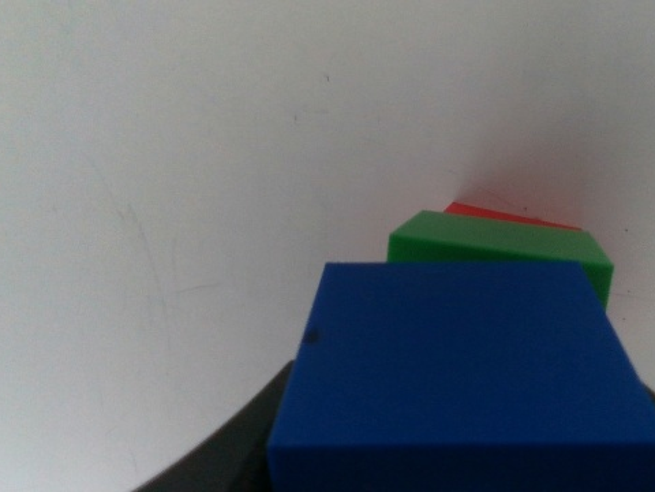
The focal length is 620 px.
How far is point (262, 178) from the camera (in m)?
0.239
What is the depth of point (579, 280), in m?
0.114
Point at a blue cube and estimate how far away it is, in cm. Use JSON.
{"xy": [464, 376], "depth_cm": 8.9}
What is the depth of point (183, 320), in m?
0.253
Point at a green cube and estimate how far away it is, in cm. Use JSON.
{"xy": [509, 246], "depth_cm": 13.4}
